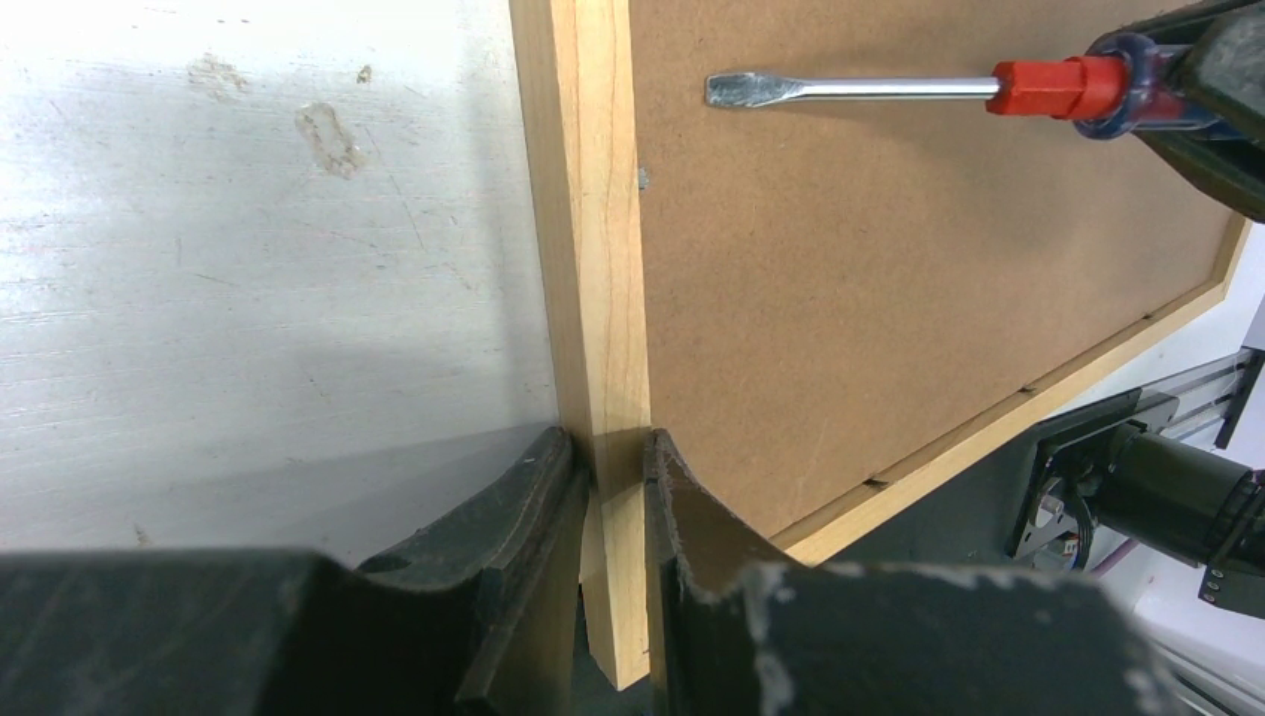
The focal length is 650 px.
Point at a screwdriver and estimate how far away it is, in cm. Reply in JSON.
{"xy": [1104, 90], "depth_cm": 13.5}
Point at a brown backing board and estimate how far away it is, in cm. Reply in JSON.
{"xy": [903, 249], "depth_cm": 19.4}
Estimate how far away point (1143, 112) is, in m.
0.14
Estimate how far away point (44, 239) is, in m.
0.09
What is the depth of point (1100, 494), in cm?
37.3
